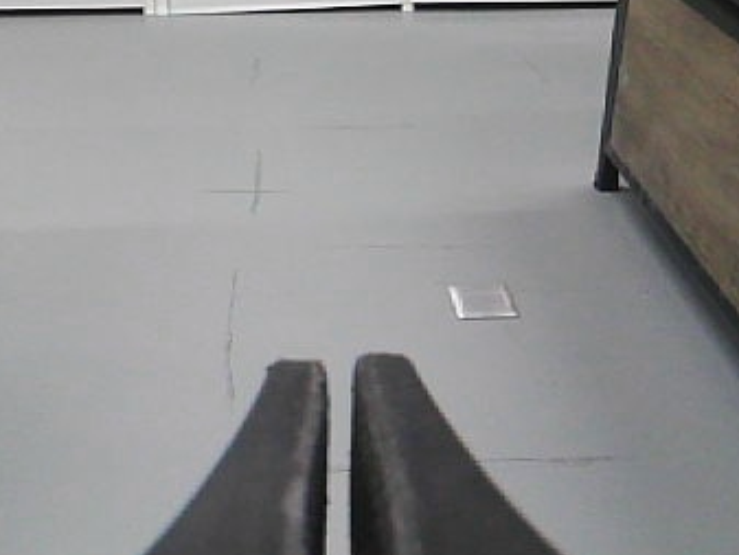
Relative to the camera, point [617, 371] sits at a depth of 1.85 meters.
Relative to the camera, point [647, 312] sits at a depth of 2.02 meters.
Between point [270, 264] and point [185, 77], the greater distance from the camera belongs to point [185, 77].
